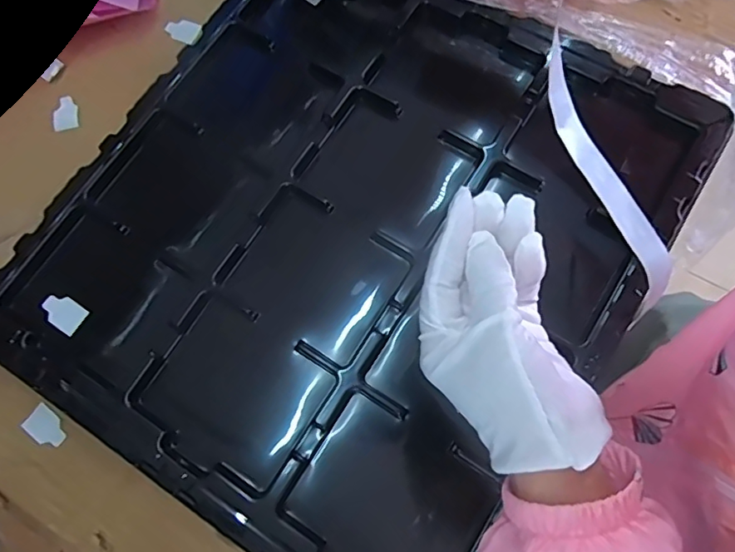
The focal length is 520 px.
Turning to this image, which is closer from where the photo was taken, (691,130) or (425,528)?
(425,528)

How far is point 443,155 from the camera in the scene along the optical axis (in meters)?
0.37

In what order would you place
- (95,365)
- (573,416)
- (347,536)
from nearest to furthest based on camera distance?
(573,416), (347,536), (95,365)

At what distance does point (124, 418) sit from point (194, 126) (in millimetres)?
189

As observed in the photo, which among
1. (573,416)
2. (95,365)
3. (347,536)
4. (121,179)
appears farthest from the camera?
(121,179)

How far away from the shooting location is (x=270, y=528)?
10.79 inches

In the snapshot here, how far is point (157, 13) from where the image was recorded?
0.40m

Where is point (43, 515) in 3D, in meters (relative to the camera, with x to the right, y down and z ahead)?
(-0.189, 0.139, 0.302)

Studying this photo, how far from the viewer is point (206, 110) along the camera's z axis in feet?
1.15

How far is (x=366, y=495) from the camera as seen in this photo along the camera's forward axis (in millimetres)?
284

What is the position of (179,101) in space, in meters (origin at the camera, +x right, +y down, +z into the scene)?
(-0.127, -0.118, 0.349)

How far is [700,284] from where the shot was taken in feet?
3.42

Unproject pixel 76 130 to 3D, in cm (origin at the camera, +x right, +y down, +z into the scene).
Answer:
(-21.4, -10.7, 38.3)

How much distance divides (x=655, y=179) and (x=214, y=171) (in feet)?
0.97

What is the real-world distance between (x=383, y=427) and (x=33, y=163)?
0.31 metres

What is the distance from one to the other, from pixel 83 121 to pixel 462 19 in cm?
28.4

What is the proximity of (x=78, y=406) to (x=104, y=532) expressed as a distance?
7.4 centimetres

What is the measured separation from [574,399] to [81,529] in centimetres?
28.2

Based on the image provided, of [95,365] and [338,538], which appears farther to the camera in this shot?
[95,365]

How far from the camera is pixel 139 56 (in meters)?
0.40

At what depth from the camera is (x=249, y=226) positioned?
0.33m

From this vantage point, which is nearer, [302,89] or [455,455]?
[455,455]

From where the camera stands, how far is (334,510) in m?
0.28
